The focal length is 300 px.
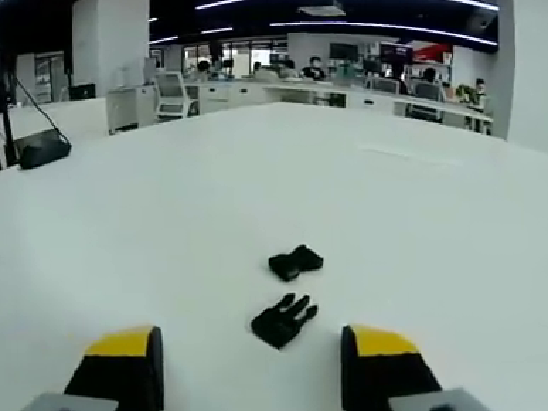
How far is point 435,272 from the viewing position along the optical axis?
164 mm

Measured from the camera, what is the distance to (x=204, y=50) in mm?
4639

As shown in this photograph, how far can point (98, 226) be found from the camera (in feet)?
0.656

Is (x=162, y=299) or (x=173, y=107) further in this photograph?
(x=173, y=107)

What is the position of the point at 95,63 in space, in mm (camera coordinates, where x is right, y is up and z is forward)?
(-2450, 1985, 3228)

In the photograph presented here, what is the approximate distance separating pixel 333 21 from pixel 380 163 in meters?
5.162

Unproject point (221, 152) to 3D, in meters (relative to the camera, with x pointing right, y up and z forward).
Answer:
(-0.069, 0.070, 0.384)

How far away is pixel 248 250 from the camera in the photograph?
0.603 feet

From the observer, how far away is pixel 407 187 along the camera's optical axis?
0.962ft

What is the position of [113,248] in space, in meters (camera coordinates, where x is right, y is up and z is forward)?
(-0.106, -0.029, 0.176)

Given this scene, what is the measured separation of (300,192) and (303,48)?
510.0cm

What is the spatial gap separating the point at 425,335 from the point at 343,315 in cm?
4.3

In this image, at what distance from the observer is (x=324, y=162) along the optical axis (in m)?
0.360

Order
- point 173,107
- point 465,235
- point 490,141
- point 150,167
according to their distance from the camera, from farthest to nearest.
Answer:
point 173,107 → point 490,141 → point 150,167 → point 465,235

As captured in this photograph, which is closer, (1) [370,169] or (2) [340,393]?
(2) [340,393]

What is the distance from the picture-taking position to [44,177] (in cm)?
29.7

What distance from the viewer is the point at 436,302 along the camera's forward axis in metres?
0.140

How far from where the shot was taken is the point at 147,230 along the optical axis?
7.86 inches

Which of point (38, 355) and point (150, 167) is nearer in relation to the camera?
point (38, 355)

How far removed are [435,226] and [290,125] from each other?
41.9cm

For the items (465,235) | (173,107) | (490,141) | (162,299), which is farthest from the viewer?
(173,107)

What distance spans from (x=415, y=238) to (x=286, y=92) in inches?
104.40

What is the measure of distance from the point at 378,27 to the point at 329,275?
18.058 feet
